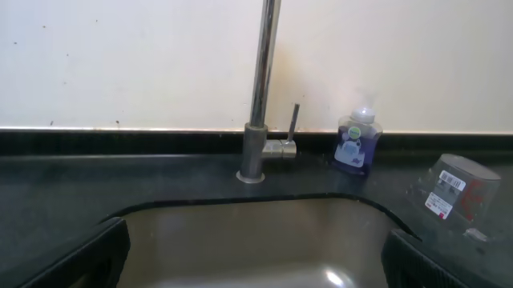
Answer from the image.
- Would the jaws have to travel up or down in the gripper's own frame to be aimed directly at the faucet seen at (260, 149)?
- In the gripper's frame, the vertical direction toward the faucet seen at (260, 149) is down.
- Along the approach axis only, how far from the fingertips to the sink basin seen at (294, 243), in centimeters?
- To be level with the sink basin seen at (294, 243), the gripper must still advance 24 cm.
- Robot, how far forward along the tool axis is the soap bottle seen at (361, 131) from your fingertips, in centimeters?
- Measured along the approach axis, the fingertips are short of the soap bottle seen at (361, 131) by 37 cm.
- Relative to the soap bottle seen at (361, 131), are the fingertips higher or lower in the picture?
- The fingertips are lower in the picture.
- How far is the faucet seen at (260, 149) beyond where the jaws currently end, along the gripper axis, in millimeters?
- The along-axis distance from the fingertips to the faucet seen at (260, 149) works out to 292 mm.
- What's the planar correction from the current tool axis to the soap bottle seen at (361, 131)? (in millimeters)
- The in-plane displacement from the gripper axis to the soap bottle seen at (361, 131) amounts to 189 mm right and 133 mm down.
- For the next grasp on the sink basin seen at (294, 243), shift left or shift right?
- In this image, the sink basin seen at (294, 243) sits on the gripper's right.
